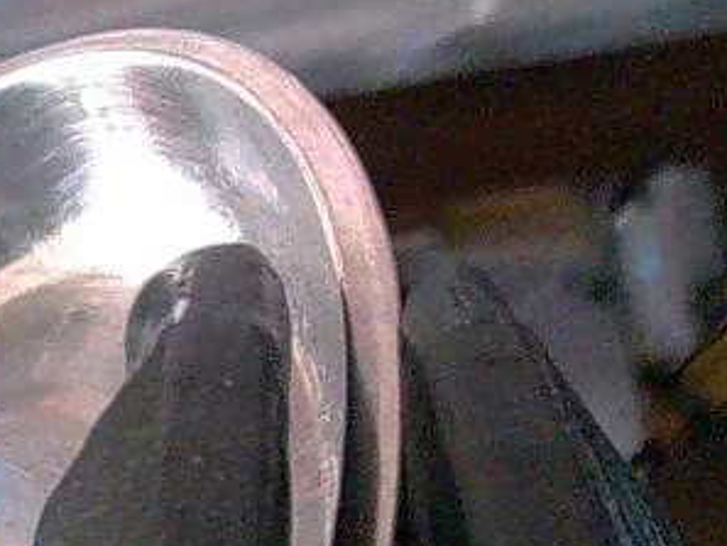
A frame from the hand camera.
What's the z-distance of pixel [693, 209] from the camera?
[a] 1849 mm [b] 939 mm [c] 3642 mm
b
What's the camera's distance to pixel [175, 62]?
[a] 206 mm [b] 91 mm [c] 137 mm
c
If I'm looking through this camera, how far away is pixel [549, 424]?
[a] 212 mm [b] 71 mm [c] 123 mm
b
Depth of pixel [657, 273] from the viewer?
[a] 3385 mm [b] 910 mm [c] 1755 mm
b
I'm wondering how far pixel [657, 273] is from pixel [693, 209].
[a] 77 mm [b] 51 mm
a
